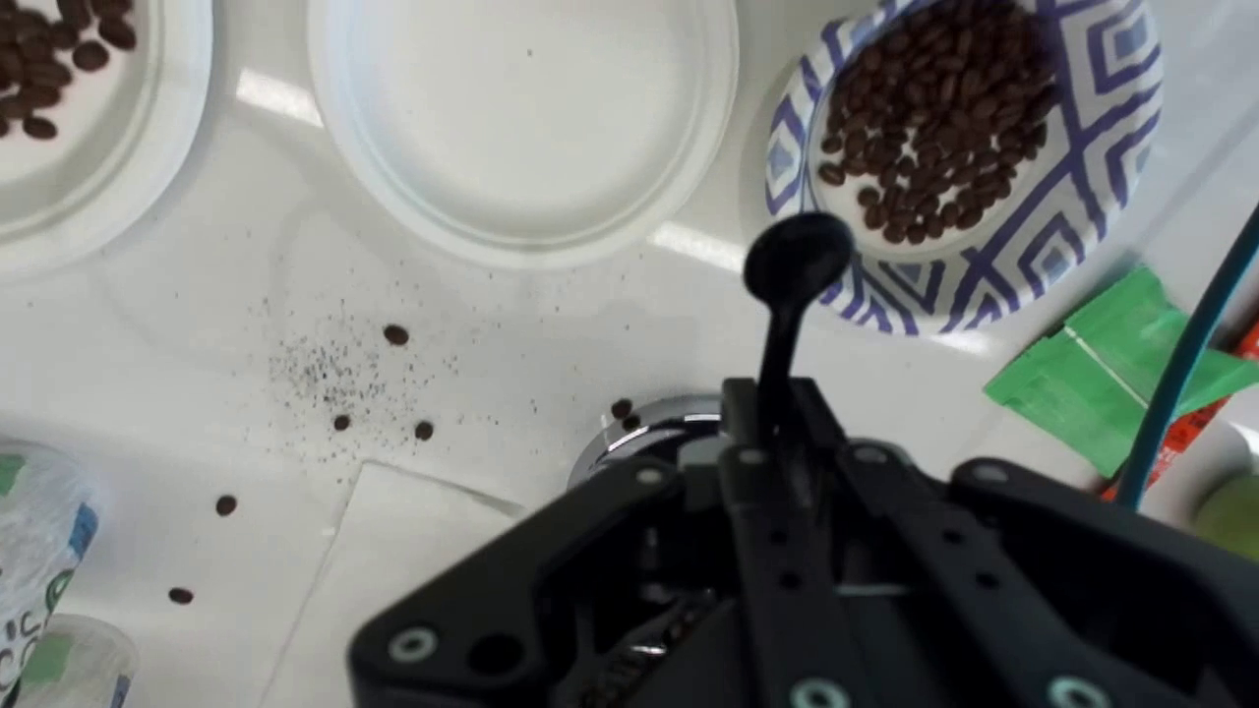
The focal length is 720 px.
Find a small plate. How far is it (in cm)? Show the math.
Pixel: (532, 118)
Edge pixels: (330, 135), (723, 135)
Span in pixels = 723 − 330 = 393 px
Physical span ≈ 14.4 cm
Depth = focal length × physical span / span in pixels = 720 × 14.4 / 393 = 26.4 cm
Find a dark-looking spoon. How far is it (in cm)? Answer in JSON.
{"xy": [799, 259], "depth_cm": 14.2}
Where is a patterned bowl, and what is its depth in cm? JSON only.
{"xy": [935, 118], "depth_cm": 29.0}
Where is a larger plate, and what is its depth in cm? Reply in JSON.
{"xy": [40, 68], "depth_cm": 24.5}
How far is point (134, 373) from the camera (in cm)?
30.6
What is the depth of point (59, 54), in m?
0.246
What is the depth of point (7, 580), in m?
0.267
